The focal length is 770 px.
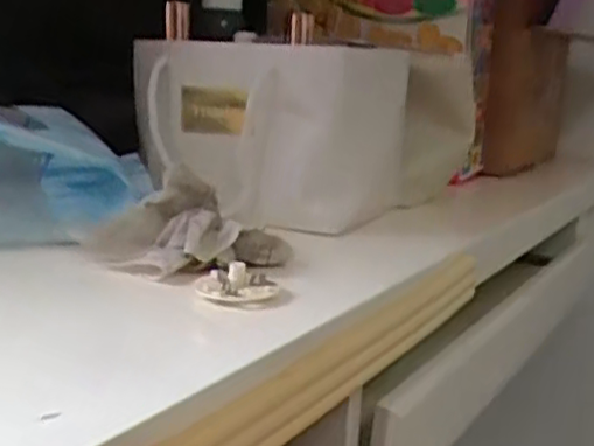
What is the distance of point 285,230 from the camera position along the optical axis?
0.564 m

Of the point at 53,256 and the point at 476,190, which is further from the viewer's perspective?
the point at 476,190

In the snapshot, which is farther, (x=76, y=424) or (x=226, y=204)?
(x=226, y=204)

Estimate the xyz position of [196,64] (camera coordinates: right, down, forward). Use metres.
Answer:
(-0.073, -0.115, 0.570)

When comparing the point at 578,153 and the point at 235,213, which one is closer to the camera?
the point at 235,213

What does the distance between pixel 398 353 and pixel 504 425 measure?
2.407ft

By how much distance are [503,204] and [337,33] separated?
27.9 centimetres

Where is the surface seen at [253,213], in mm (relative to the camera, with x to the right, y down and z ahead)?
(-31, -7, 561)

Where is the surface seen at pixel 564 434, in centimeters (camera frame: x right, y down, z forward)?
(37.3, 29.5, 107.0)

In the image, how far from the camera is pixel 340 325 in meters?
0.388

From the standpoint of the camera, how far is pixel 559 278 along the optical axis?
0.881 metres

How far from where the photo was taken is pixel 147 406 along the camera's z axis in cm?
39.1

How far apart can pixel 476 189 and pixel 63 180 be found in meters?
0.497

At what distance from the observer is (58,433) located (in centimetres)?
38.4

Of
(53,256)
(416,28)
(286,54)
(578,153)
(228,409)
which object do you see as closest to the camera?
(228,409)

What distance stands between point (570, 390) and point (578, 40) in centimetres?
45.5

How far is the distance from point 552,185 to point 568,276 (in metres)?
0.169

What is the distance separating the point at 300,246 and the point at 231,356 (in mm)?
185

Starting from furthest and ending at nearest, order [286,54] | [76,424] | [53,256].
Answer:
[286,54] → [53,256] → [76,424]

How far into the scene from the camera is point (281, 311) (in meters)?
0.391

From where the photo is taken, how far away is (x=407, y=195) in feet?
2.291

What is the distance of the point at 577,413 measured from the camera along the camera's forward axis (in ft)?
3.430

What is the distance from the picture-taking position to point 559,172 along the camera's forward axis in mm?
1056
